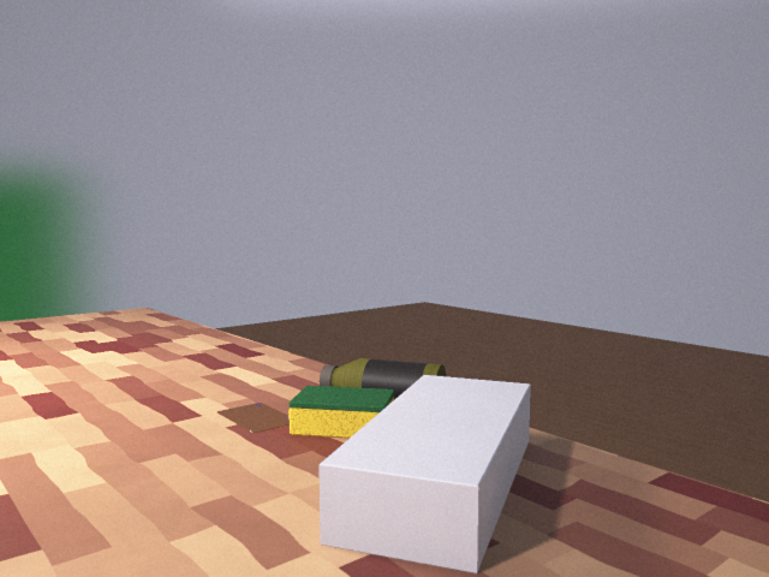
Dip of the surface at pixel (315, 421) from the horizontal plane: 90°
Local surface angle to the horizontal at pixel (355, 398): 0°
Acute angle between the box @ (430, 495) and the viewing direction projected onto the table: 20°
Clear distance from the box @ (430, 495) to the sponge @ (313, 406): 2.5 centimeters
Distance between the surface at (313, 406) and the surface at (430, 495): 25.0 centimeters
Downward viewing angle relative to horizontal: 7°
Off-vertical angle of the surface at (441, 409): 90°
